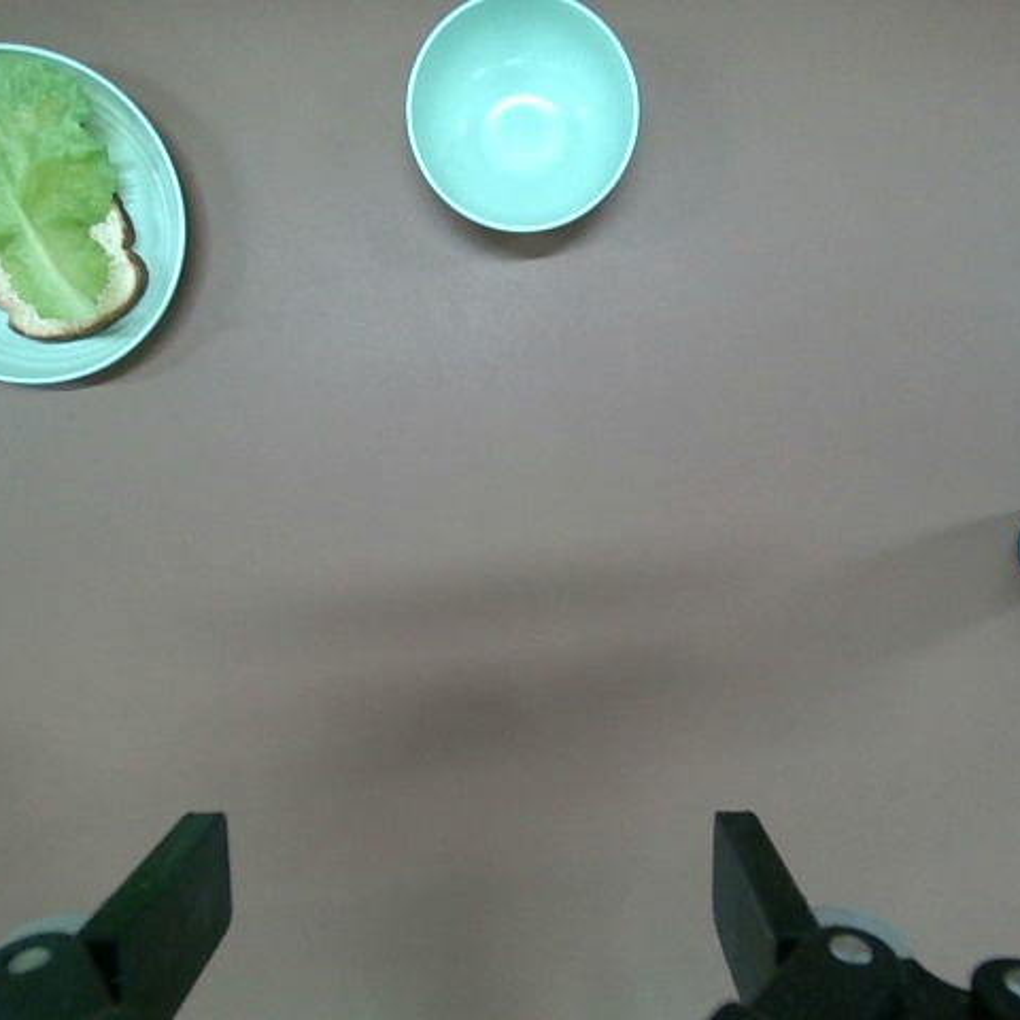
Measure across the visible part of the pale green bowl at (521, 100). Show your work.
Real size ~ 13.5 cm
Edge pixels: (406, 115), (638, 115)
Apparent size = 638 - 406 = 232 px
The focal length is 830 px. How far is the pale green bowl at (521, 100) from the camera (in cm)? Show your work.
Depth = focal length * real size / apparent size = 830 * 13.5 / 232 = 48.3 cm
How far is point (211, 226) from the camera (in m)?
0.530
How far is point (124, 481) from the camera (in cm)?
55.3
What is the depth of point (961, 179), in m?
0.541
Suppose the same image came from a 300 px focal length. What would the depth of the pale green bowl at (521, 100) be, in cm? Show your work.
Depth = focal length * real size / apparent size = 300 * 13.5 / 232 = 17.5 cm
